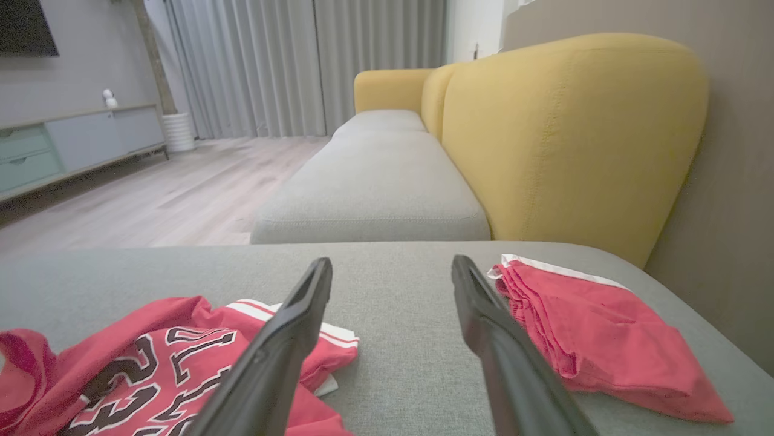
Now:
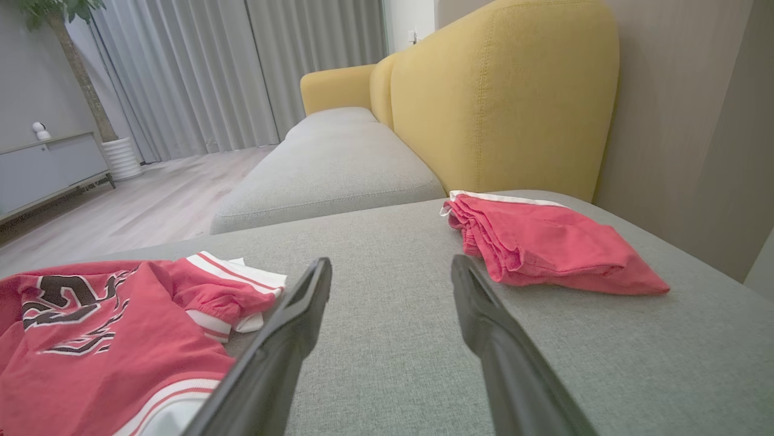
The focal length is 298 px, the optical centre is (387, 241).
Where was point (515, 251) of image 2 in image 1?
[571, 354]
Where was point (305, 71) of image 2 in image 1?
[361, 67]
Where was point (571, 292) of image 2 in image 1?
[623, 404]
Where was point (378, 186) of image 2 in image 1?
[420, 212]
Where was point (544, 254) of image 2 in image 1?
[601, 360]
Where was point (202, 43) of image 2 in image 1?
[266, 31]
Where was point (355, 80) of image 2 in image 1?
[408, 84]
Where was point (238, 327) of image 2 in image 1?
hidden
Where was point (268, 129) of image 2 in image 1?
[317, 120]
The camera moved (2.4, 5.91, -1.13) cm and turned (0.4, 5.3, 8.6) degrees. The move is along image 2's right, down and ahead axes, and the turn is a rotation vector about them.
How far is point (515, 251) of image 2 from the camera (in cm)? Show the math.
Match in image 1: (571, 354)
Lens distortion: small
Corrected for the turn = (571, 354) rotated by (-0.4, -5.3, -8.6) degrees = (549, 325)
Disparity in y = 325 − 251 = 74 px
Pixels from centre = 325 − 241 = 84 px
Depth = (focal length × move down − pixels from centre × move ahead) ÷ disparity = (298 × 5.91 − 84 × (-1.13)) ÷ 74 = (1761.18 − (-94.92)) ÷ 74 = 1856.1 ÷ 74 = 25.1 cm
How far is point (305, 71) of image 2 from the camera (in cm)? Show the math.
Match in image 1: (361, 67)
Lens distortion: small
Corrected for the turn = (361, 67) rotated by (-0.4, -5.3, -8.6) degrees = (307, 75)
Disparity in y = 75 − 71 = 4 px, too small to triangulate
Estimated depth ≈ 332.1 cm
